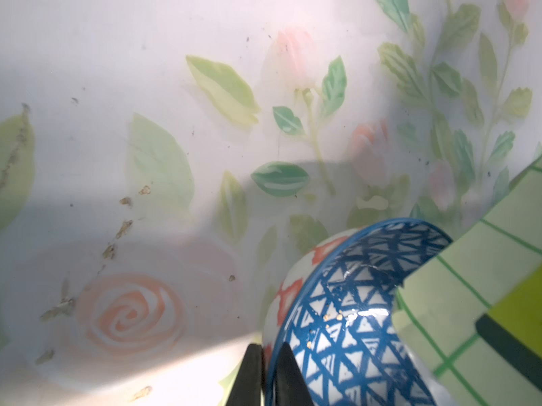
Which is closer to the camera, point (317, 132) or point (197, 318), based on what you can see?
point (197, 318)

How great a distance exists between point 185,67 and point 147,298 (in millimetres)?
112

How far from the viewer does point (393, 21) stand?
0.17 m

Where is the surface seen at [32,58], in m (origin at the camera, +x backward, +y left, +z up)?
(-0.098, 0.100, 0.057)

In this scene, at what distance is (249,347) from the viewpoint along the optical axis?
0.09 metres

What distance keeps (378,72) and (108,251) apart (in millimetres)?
195

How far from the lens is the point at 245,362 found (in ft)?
0.26

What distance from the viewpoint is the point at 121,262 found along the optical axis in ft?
0.36

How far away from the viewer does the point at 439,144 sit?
0.628 ft

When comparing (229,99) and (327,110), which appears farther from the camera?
(327,110)

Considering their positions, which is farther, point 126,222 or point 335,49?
point 335,49

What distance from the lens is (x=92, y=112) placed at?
10.5cm

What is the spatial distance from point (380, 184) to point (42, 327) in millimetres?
207

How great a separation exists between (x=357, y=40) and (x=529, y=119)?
0.726 feet

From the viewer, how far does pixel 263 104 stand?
135 mm

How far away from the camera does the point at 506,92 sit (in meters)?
0.22

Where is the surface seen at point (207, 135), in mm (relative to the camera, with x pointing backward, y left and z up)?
(-124, 34, 33)

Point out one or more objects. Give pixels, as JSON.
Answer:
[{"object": "bowl", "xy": [345, 316]}, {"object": "pouch", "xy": [499, 280]}]
